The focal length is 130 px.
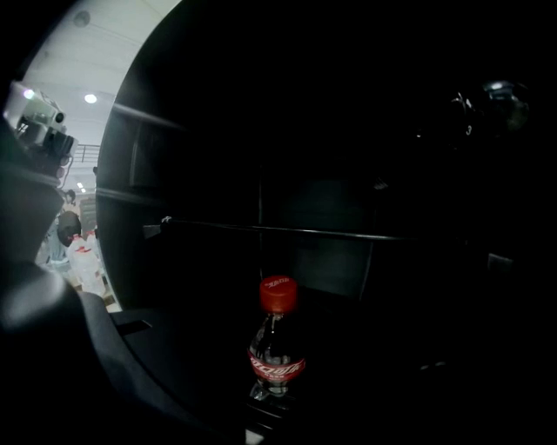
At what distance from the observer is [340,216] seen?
25.8cm

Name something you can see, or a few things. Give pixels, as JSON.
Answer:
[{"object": "wire shelf", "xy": [286, 231]}, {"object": "cola bottle", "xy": [277, 348]}]

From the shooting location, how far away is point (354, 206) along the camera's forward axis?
0.241 meters

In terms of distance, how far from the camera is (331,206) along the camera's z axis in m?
0.264

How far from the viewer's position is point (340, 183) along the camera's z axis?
0.804 feet

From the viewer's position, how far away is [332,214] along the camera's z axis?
0.265 metres

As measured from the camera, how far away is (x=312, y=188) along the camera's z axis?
275 millimetres

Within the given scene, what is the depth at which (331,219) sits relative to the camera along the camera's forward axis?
0.268m
